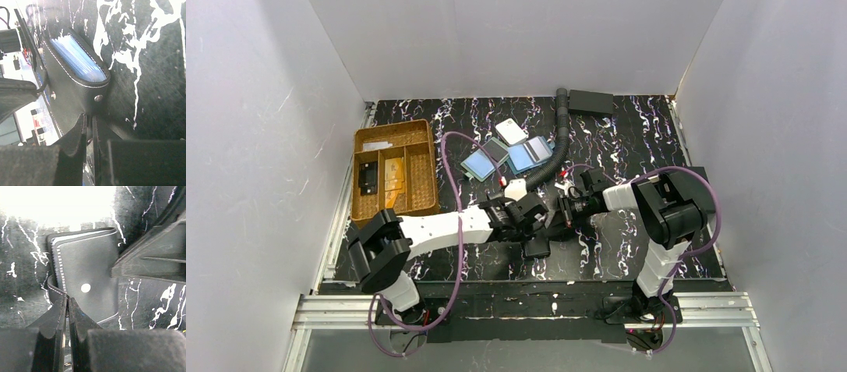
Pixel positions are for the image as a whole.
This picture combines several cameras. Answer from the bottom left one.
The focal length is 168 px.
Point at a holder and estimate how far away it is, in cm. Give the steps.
Pixel: (87, 263)
Endpoints: (52, 281), (110, 274)
Apparent size = sqrt((110 - 52)^2 + (281 - 274)^2) = 58 px
Physical size ≈ 6.7 cm
Distance from the camera = focal length * physical size / apparent size = 168 * 6.7 / 58 = 19.4 cm
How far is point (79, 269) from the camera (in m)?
0.177
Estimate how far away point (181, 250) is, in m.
0.159
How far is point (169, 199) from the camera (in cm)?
19.9
